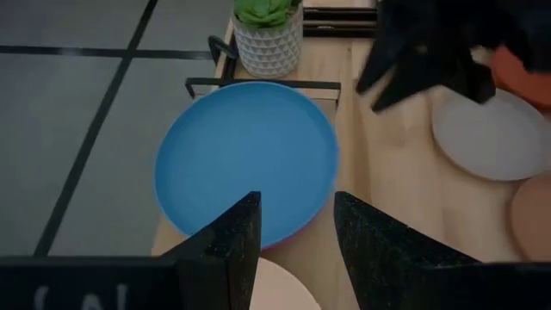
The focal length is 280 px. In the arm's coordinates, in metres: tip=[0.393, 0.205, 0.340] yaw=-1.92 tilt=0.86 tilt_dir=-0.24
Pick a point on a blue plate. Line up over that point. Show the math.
Blue plate: at (245, 164)
Going straight down, the gripper lands at: (315, 283)
Offset right in the picture ≈ -0.068 m
Offset up in the picture ≈ 0.111 m
Picture right, in the arm's axes = (cos(yaw), sin(yaw)) = (cos(-1.92), sin(-1.92)) = (-0.342, -0.940)
Picture up, in the arm's axes = (-sin(yaw), cos(yaw)) = (0.940, -0.342)
Move = offset right · picture right + offset up · picture up = -0.068 · (-0.342, -0.940) + 0.111 · (0.940, -0.342) = (0.128, 0.026) m
New position = tip + move = (0.393, 0.205) + (0.128, 0.026) = (0.521, 0.231) m
Distance to move = √(0.128² + 0.026²) = 0.131 m
Lined up before moving (within 0.02 m)? 0.131 ≥ 0.02, so no
